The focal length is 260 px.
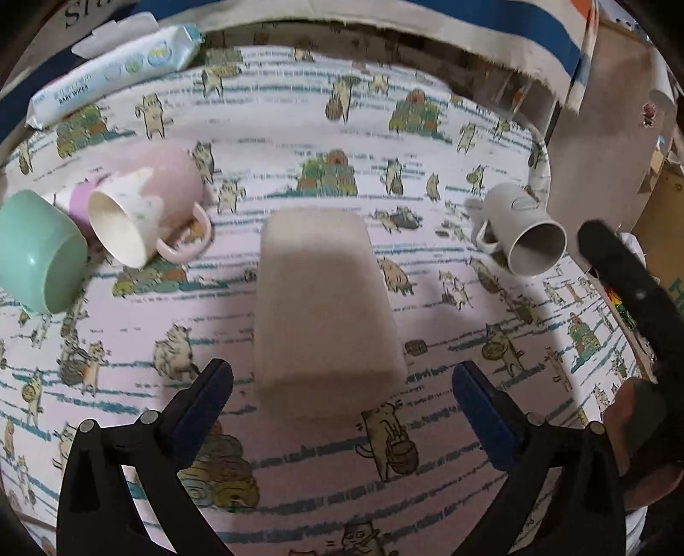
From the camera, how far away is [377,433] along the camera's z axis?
0.132 metres

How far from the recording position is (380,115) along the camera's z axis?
252 millimetres

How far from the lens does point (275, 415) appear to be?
13.2cm

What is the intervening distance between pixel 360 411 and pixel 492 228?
27.5cm

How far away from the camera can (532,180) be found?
377 mm

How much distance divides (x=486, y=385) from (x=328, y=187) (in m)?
0.281

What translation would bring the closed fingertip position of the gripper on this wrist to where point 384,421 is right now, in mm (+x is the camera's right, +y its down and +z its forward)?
(26, 45, 8)

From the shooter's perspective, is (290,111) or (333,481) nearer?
(333,481)

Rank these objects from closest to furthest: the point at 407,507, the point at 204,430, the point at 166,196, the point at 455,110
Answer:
the point at 204,430 → the point at 407,507 → the point at 166,196 → the point at 455,110

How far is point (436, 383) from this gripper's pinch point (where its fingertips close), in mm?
76

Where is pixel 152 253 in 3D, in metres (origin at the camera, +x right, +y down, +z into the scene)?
(-0.153, -0.026, 0.174)

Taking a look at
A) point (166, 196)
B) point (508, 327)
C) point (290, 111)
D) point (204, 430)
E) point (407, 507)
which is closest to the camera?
point (204, 430)

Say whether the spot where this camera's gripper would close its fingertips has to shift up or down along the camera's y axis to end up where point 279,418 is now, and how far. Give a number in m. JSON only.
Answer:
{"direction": "down", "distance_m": 0.039}

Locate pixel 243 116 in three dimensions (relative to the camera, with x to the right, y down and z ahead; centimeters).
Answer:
(-9.8, -17.0, 21.1)

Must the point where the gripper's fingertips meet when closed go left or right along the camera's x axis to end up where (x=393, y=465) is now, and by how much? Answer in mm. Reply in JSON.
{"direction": "right", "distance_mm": 30}

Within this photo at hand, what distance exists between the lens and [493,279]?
24.2 cm

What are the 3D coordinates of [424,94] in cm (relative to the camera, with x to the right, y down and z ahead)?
(10.0, -22.8, 24.1)

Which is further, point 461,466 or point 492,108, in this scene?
point 492,108

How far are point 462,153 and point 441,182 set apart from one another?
6.0 centimetres

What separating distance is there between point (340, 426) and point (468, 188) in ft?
1.275

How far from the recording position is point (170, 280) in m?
0.181

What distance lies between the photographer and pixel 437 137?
29.5 centimetres

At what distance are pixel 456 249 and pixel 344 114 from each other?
0.628 feet

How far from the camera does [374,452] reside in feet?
0.410

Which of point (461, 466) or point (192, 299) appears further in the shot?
point (192, 299)

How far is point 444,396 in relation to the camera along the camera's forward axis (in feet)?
0.499

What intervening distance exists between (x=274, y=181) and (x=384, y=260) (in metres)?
0.159
